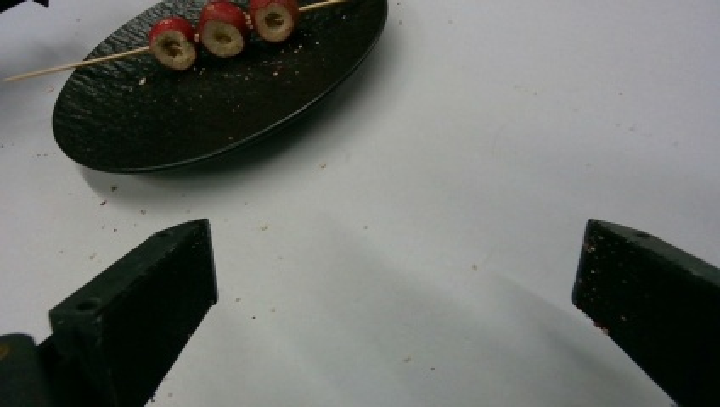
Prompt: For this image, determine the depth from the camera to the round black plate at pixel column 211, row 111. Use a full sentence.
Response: Along the camera's viewing axis, the round black plate at pixel column 211, row 111 is 20.2 centimetres out.

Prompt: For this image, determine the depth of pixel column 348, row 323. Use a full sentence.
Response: Along the camera's viewing axis, pixel column 348, row 323 is 12.6 centimetres out.

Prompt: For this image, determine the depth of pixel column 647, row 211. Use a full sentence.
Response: Along the camera's viewing axis, pixel column 647, row 211 is 12.6 centimetres out.

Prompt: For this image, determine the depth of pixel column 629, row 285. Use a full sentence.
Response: Along the camera's viewing axis, pixel column 629, row 285 is 7.4 centimetres out.

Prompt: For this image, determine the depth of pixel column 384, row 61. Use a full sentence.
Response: Along the camera's viewing axis, pixel column 384, row 61 is 21.2 centimetres out.

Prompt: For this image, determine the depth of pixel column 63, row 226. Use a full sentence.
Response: Along the camera's viewing axis, pixel column 63, row 226 is 18.8 centimetres out.

